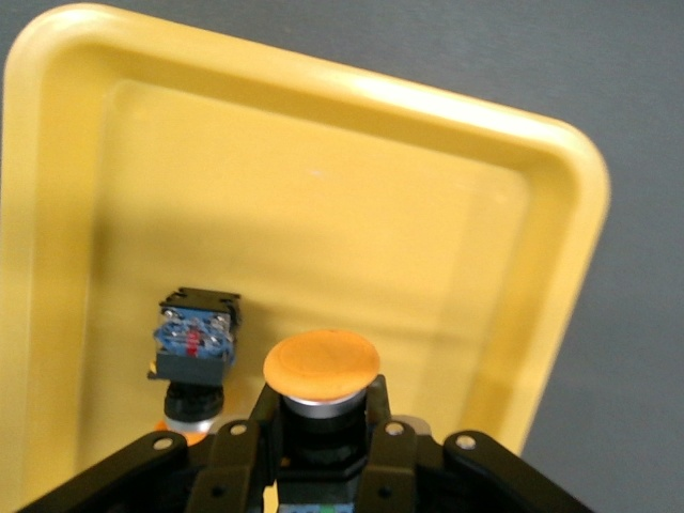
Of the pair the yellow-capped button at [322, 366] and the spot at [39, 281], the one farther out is the spot at [39, 281].
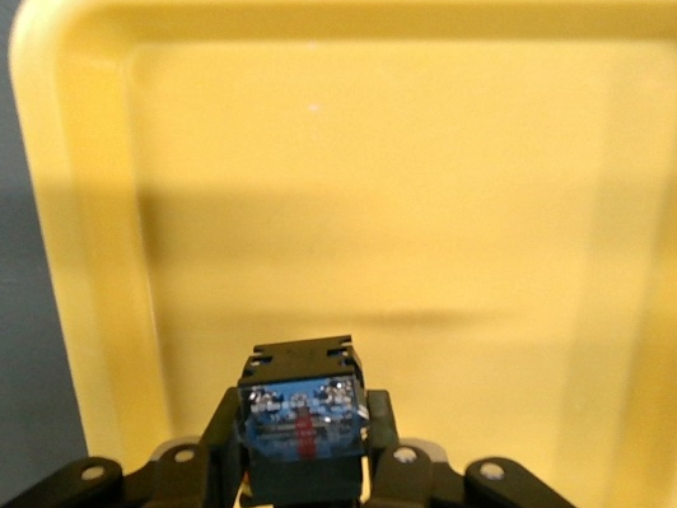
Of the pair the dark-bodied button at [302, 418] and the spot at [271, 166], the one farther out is the spot at [271, 166].
